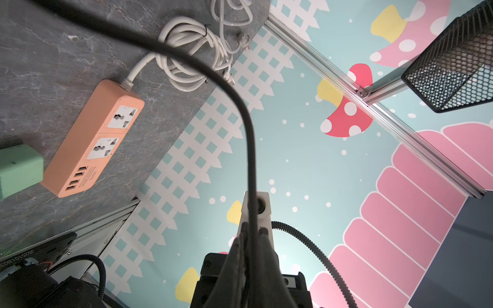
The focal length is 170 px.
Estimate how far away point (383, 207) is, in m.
0.605
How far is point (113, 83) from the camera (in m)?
0.219
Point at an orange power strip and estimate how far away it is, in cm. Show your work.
Pixel: (112, 109)
Opposite edges: (58, 196), (124, 89)
Size in pixels = sqrt((124 - 58)^2 + (196 - 89)^2) = 126 px
Actual size: about 15.7 cm
Depth = focal length * actual size / size in pixels = 170 * 15.7 / 126 = 21.2 cm
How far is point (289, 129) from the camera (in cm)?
61.3
